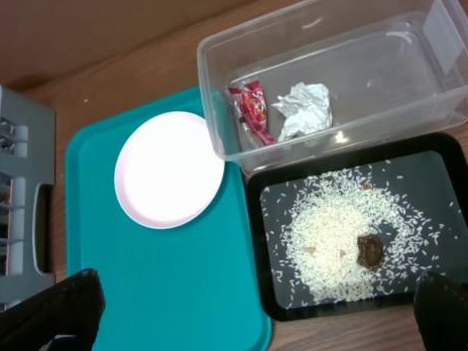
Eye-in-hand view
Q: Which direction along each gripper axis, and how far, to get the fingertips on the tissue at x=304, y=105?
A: Move the gripper 5.9 cm right, 3.4 cm down and 35.9 cm forward.
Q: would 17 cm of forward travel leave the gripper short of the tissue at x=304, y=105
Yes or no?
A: Yes
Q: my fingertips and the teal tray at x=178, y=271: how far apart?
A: Estimated at 40.9 cm.
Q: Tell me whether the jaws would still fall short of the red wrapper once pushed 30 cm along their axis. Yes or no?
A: Yes
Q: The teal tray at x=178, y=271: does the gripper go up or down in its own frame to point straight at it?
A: Go down.
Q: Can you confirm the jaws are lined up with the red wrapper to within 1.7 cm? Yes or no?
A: No
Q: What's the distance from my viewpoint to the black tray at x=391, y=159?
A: Somewhere near 43.4 cm.
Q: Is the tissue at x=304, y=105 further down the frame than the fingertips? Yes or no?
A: No.
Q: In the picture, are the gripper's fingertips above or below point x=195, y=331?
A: The gripper's fingertips appear above point x=195, y=331 in the picture.
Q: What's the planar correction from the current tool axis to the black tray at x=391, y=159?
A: It's 17.6 cm right and 9.9 cm down.
